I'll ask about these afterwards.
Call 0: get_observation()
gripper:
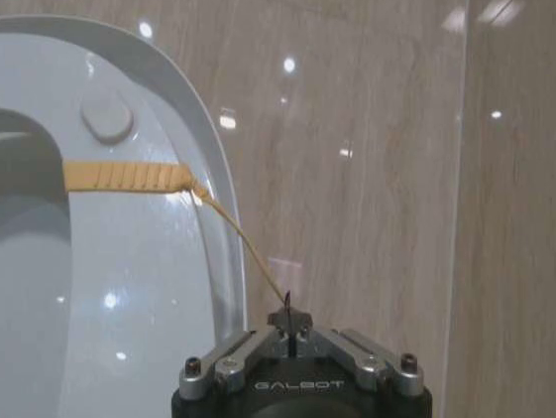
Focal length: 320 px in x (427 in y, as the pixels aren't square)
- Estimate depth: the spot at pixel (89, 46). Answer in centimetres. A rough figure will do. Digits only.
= 29
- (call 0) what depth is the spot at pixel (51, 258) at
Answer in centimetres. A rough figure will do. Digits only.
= 22
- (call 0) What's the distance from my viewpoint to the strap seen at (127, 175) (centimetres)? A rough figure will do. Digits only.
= 20
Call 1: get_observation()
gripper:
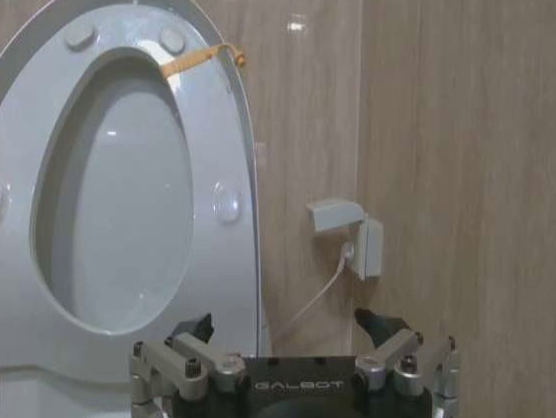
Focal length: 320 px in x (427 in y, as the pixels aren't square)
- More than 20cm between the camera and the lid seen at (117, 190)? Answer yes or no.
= yes
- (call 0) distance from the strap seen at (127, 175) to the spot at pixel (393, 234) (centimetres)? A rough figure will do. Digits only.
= 41
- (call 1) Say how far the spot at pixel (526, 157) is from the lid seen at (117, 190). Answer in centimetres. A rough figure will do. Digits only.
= 54
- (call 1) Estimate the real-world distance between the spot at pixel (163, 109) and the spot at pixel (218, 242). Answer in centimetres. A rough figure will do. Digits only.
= 20
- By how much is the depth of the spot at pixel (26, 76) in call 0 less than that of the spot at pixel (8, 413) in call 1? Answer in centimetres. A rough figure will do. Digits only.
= 15
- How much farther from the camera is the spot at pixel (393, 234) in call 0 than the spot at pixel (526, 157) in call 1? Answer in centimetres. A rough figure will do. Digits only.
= 13
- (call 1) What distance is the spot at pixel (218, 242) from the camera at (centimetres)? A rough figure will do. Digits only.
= 42
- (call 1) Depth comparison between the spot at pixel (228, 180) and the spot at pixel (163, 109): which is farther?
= spot at pixel (163, 109)
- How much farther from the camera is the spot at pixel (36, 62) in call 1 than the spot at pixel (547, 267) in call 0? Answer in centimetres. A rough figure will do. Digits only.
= 10
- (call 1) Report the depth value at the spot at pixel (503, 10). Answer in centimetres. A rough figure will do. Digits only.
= 42
